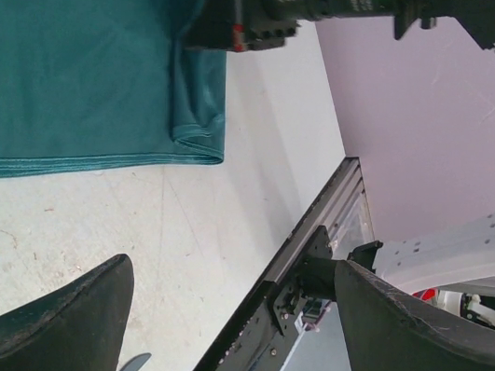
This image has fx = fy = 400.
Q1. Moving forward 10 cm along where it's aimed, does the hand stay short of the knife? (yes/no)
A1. No.

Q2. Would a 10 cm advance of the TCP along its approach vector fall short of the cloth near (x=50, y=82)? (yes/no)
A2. Yes.

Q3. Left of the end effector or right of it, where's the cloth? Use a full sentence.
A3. Relative to my fingers, the cloth is on my left.

